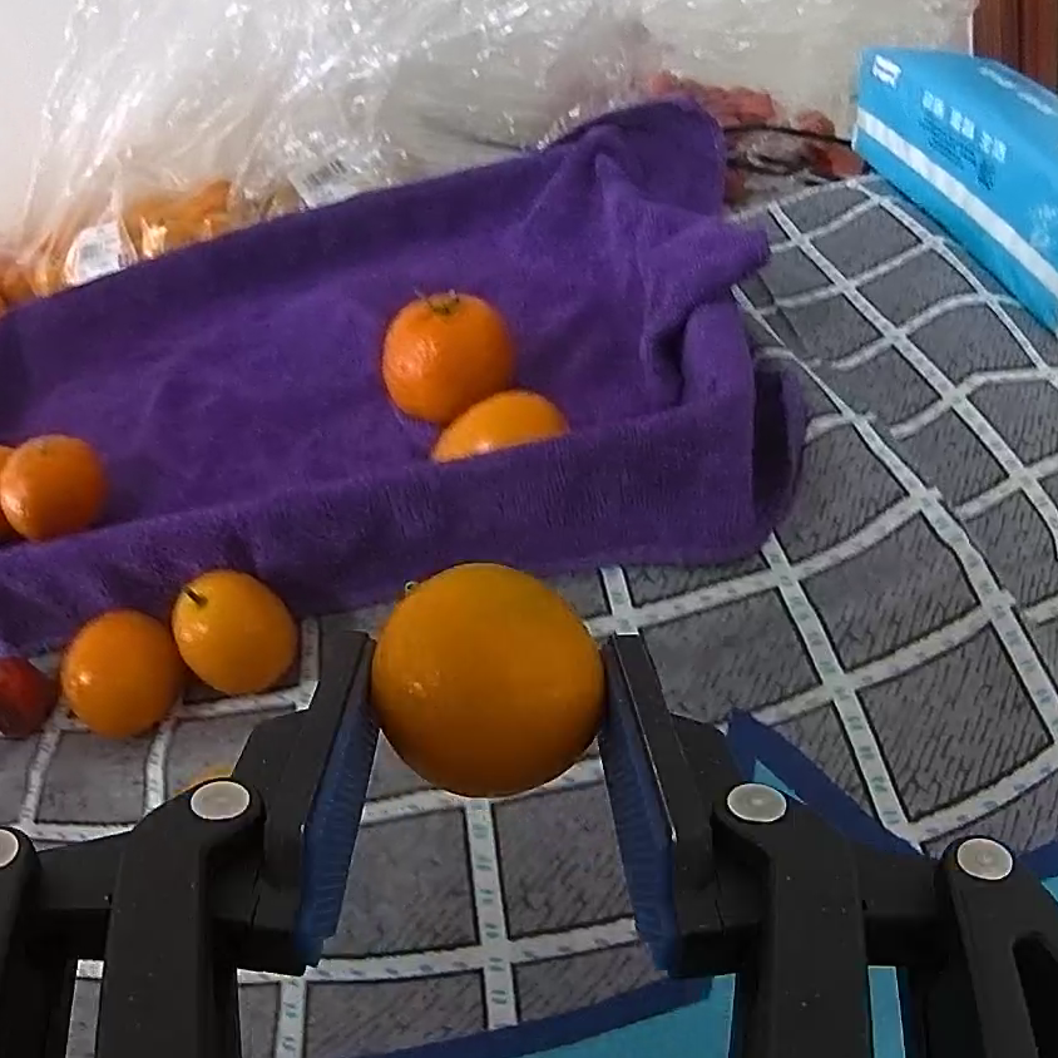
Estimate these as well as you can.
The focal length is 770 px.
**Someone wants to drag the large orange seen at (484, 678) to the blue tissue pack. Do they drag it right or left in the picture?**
Right.

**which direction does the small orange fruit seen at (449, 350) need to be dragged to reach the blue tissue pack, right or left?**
Right.

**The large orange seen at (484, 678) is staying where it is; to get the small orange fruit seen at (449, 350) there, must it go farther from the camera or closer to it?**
Closer.

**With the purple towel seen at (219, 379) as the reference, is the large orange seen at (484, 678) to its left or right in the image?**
Right.

